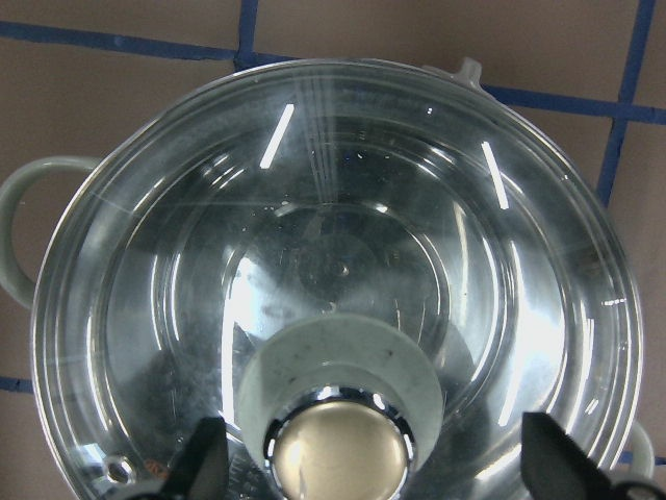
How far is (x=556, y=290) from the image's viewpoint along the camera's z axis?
0.212m

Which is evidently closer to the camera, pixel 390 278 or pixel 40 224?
pixel 390 278

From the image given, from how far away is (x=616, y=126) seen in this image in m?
0.306

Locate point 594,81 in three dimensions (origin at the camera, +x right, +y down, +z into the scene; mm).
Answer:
(162, -105, 302)

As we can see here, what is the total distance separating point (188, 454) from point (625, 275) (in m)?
0.170

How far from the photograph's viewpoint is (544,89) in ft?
0.992

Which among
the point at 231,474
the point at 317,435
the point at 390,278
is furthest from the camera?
the point at 390,278

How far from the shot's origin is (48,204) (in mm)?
317

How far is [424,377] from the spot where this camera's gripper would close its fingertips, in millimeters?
23

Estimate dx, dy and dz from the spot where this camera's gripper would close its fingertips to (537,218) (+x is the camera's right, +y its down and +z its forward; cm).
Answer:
(7.4, -7.1, 4.5)

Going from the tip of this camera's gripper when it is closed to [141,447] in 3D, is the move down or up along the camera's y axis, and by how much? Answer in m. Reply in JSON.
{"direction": "down", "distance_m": 0.030}

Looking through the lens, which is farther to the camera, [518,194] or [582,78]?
[582,78]

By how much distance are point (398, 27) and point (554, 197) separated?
161 mm

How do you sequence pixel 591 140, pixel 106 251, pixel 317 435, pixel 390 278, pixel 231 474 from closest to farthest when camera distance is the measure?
pixel 317 435 < pixel 106 251 < pixel 231 474 < pixel 390 278 < pixel 591 140

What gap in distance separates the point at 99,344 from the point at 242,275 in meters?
0.088

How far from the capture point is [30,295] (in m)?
0.202

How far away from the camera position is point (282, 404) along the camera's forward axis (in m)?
0.141

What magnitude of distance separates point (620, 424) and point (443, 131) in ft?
0.454

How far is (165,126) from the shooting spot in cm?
18.0

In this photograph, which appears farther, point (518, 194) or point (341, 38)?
point (341, 38)

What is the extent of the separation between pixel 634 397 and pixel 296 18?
0.267 m

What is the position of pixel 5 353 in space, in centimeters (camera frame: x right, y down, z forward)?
(-23.0, 7.2, 33.6)

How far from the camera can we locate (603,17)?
0.295 meters

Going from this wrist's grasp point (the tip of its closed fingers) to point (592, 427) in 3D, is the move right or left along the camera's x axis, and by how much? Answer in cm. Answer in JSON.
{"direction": "right", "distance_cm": 9.6}

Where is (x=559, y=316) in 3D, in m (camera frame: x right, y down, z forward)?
(0.099, 0.029, 0.213)

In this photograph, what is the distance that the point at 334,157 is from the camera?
23.9 cm

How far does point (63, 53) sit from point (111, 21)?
1.44 inches
